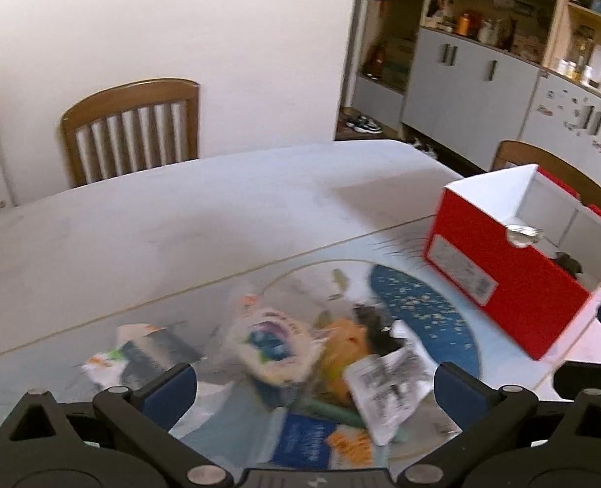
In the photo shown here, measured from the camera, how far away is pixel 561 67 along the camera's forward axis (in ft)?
5.183

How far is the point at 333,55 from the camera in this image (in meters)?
1.312

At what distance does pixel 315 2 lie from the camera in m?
1.139

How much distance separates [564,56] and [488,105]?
624mm

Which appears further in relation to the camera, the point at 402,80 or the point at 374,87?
the point at 374,87

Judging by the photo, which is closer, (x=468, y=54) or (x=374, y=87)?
(x=468, y=54)

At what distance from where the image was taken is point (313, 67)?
130.8 cm

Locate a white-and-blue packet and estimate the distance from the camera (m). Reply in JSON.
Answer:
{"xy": [270, 344], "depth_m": 0.279}

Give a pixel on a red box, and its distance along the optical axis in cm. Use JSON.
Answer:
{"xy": [503, 289], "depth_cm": 36.8}

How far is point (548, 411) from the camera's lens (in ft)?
0.235

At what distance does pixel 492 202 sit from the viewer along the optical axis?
511 mm

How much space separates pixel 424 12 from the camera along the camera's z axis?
7.228ft

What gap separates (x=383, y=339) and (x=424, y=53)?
2.638 metres

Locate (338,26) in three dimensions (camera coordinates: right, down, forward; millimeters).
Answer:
(135, -836, 1242)

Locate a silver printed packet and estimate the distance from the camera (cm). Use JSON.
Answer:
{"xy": [387, 386], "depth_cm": 27.4}

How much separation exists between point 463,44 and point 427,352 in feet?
7.902

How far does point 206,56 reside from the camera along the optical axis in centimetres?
108.9

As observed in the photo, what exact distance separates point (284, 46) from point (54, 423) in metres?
1.362

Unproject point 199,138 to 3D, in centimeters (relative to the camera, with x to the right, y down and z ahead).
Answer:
(-35.9, -37.8, 125.6)
